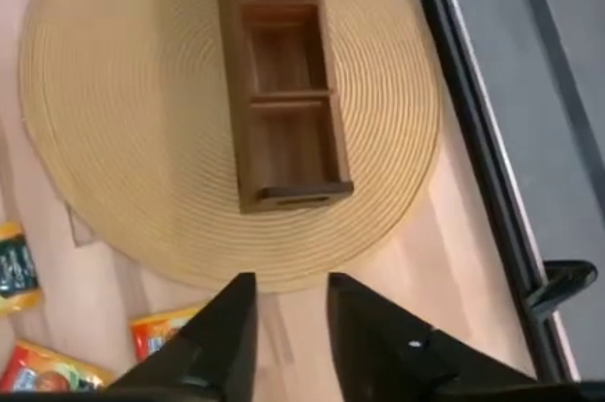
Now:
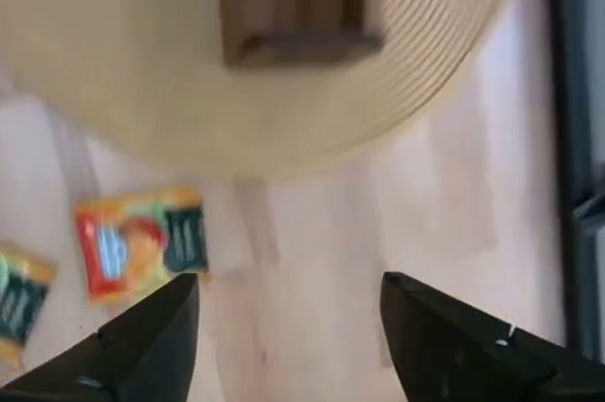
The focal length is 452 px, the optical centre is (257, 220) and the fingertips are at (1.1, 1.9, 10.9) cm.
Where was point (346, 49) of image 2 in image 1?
[328, 194]
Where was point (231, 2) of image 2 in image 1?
[244, 173]
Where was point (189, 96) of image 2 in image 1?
[216, 235]
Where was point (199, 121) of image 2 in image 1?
[224, 252]
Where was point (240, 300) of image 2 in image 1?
[266, 397]
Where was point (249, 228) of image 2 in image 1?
[268, 333]
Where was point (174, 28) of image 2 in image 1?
[204, 190]
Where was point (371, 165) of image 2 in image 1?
[360, 274]
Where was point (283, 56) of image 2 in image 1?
[284, 201]
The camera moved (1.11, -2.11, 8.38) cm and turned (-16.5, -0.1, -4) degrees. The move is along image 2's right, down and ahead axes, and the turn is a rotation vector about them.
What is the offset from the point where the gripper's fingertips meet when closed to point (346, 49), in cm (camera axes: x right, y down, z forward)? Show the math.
Same point in image 1: (328, 194)
Lens distortion: small
With the camera's turn undone = (328, 194) rotated by (16.5, 0.1, 4) degrees = (340, 63)
Disparity in y = 63 - 49 = 14 px
Pixels from centre = 63 - 220 = -157 px
Depth = (focal length × move down - pixels from centre × move ahead) / disparity = (452 × (-2.11) - (-157) × 8.38) / 14 = (-953.72 - (-1315.66)) / 14 = 361.94 / 14 = 25.9 cm
Right of the camera = (x - centre x) × depth / focal length = (346 - 257) × 25.9 / 452 = 5.1 cm
Down from the camera = (y - centre y) × depth / focal length = (49 - 220) × 25.9 / 452 = -9.8 cm
From the fingertips = (right, down, depth) - fingertips = (5.1, -9.8, 25.9) - (1.1, 1.9, 10.9) = (4.0, -11.7, 15.0) cm
Would the fingertips close on that exact spot? no
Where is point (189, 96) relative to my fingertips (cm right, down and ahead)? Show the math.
Same point in image 1: (216, 235)
Lens distortion: small
With the camera's turn undone = (216, 235) rotated by (16.5, 0.1, 4) degrees = (219, 99)
Disparity in x = 219 - 189 = 30 px
Pixels from centre = 219 - 257 = -38 px
Depth = (focal length × move right - pixels from centre × move ahead) / disparity = (452 × 1.11 - (-38) × 8.38) / 30 = (501.72 - (-318.44)) / 30 = 820.16 / 30 = 27.3 cm
Right of the camera = (x - centre x) × depth / focal length = (189 - 257) × 27.3 / 452 = -4.1 cm
Down from the camera = (y - centre y) × depth / focal length = (96 - 220) × 27.3 / 452 = -7.5 cm
From the fingertips = (right, down, depth) - fingertips = (-4.1, -7.5, 27.3) - (1.1, 1.9, 10.9) = (-5.2, -9.4, 16.4) cm
Would the fingertips close on that exact spot? no
